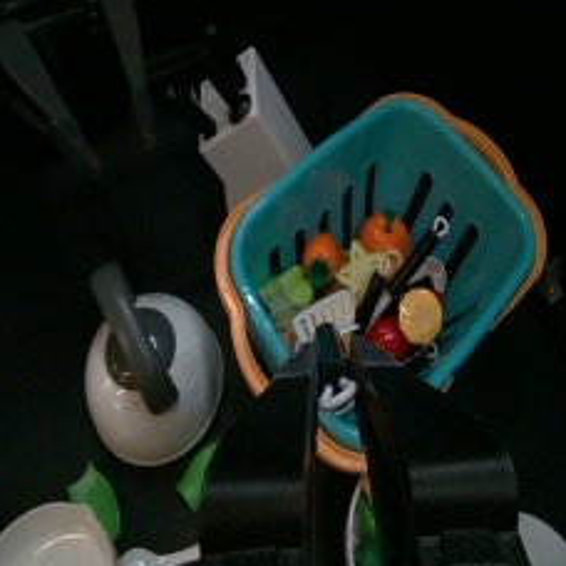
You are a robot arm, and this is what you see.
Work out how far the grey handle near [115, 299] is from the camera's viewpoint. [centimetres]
Approximately 27.6 centimetres.
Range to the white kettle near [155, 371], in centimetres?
About 28.6 centimetres from the camera.
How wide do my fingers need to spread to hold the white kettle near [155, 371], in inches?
Just about 4.4 inches.
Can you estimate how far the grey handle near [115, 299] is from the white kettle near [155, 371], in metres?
I get 0.047 metres.
